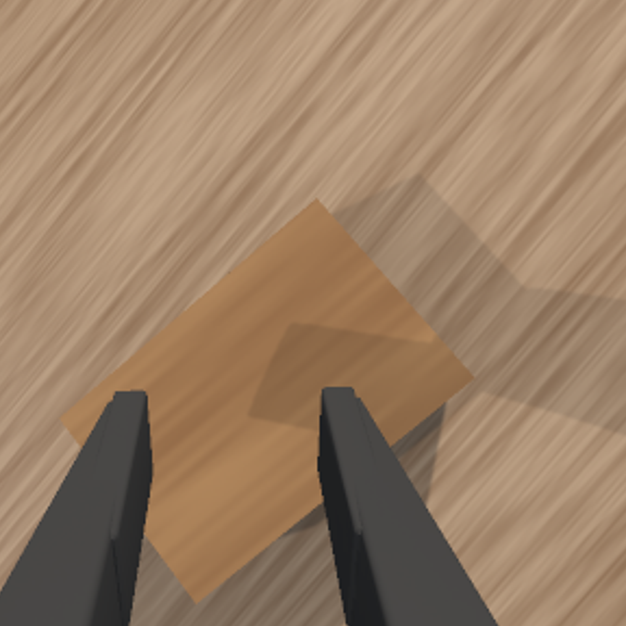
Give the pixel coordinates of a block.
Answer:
(266, 392)

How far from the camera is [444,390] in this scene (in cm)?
14.7

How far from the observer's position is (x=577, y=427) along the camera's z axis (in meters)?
0.17

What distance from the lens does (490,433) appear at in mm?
175

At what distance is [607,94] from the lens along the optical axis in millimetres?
176

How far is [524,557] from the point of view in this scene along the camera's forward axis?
0.17 m

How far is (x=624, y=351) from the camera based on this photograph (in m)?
0.17
